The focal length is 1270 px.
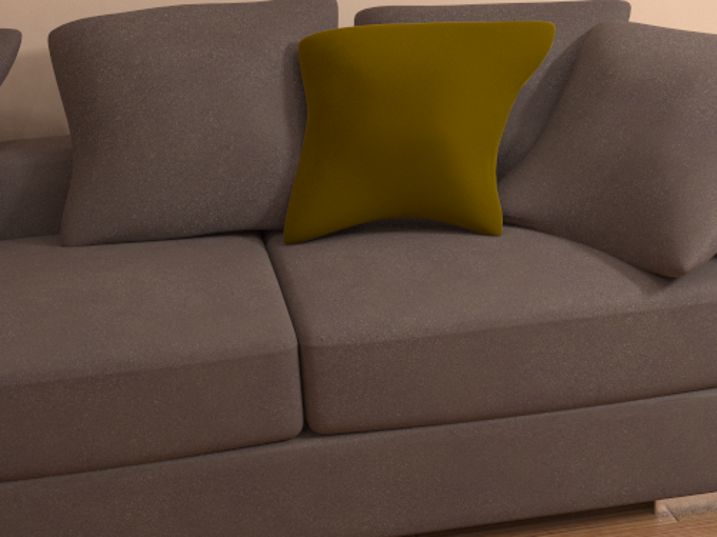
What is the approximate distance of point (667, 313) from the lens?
8.78 ft

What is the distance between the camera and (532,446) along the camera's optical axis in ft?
8.94

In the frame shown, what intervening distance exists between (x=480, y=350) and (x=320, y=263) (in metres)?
0.49

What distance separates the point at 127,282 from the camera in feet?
9.30

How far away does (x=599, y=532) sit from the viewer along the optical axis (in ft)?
9.24

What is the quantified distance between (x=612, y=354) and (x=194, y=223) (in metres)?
1.11

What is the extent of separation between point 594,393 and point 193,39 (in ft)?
4.45

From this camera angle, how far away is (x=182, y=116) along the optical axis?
3.14m

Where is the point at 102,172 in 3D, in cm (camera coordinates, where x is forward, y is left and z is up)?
(319, 65, 24)

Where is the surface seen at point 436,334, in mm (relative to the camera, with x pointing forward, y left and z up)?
(2601, -159, -135)

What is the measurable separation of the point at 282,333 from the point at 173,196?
729 millimetres

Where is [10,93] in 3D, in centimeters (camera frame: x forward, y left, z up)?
(373, 104, 52)

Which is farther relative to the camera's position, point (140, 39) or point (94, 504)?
point (140, 39)

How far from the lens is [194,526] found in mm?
2651

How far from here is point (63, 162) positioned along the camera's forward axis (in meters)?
3.36

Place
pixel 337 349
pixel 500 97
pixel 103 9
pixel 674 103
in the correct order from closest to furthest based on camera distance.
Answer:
pixel 337 349
pixel 674 103
pixel 500 97
pixel 103 9

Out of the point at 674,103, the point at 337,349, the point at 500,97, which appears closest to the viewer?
the point at 337,349

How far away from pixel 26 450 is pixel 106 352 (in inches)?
10.1

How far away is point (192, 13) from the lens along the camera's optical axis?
10.8 feet

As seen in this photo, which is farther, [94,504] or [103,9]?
[103,9]

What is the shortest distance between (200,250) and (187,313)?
45 centimetres

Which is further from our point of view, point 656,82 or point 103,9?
point 103,9

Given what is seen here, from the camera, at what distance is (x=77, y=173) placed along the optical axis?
10.6 ft
